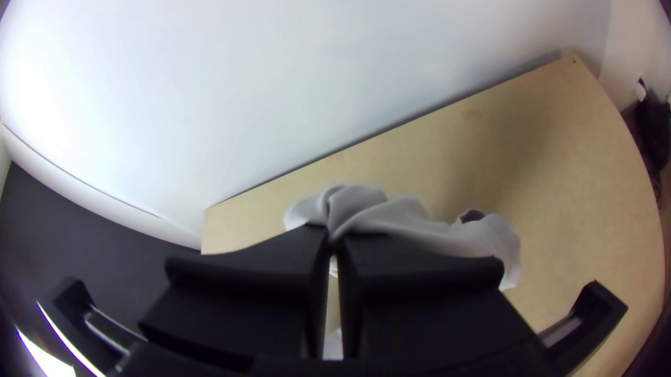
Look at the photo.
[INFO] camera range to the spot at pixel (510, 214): 11 in.
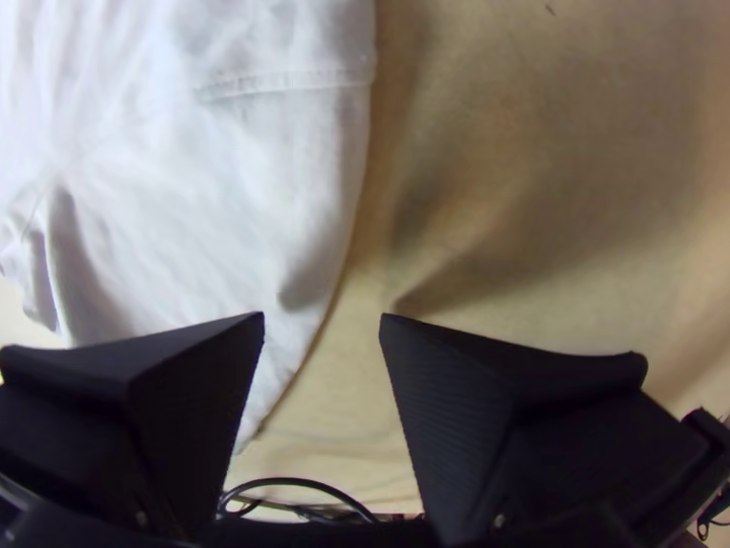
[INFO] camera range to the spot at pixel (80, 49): 3 in.
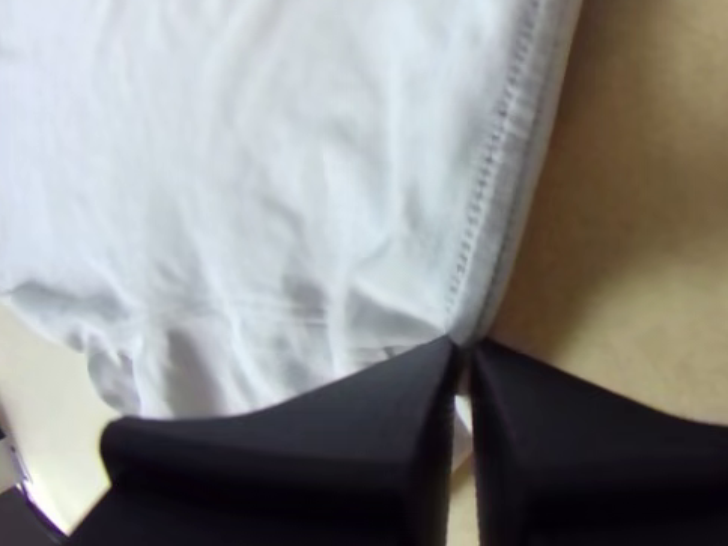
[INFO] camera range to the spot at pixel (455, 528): 6 in.
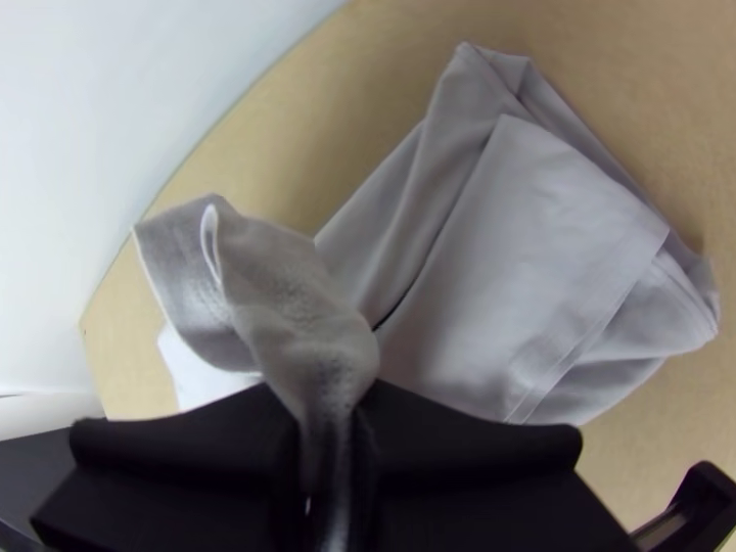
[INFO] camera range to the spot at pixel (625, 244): 6 in.
